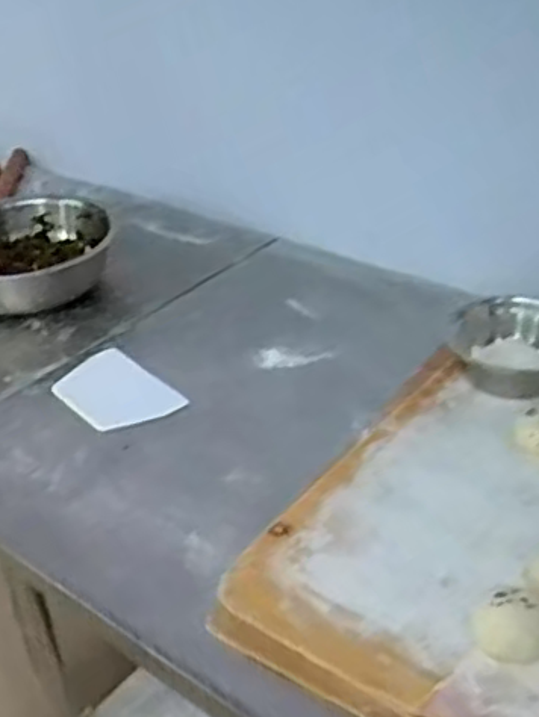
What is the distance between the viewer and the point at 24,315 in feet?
4.596

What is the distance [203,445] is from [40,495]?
8.29 inches

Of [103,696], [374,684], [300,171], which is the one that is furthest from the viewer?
[300,171]

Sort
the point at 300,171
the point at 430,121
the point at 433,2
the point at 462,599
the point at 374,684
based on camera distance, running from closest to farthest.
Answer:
the point at 374,684, the point at 462,599, the point at 433,2, the point at 430,121, the point at 300,171

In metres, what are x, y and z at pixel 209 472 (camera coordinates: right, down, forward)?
(-0.073, 0.140, 1.064)

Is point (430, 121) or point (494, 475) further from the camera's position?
point (430, 121)

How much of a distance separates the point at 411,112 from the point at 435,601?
769mm

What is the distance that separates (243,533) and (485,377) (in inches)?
14.86

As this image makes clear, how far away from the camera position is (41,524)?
99.0 centimetres

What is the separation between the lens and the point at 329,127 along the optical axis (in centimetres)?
153.1

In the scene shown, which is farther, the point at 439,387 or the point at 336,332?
the point at 336,332

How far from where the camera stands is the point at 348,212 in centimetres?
164.3

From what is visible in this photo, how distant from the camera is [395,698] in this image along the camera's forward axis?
750 mm

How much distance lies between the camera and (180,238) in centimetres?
165.1

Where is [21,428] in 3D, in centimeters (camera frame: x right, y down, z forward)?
(-32.6, 9.3, 114.7)

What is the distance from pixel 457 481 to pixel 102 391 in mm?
518

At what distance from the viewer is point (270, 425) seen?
113.2 centimetres

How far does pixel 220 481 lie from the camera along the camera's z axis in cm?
104.9

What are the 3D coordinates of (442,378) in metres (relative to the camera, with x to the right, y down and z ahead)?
(0.226, 0.027, 1.126)

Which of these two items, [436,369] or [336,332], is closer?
[436,369]

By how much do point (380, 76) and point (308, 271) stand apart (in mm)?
321

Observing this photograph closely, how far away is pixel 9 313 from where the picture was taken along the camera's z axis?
1403mm

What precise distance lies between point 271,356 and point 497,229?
0.400 metres
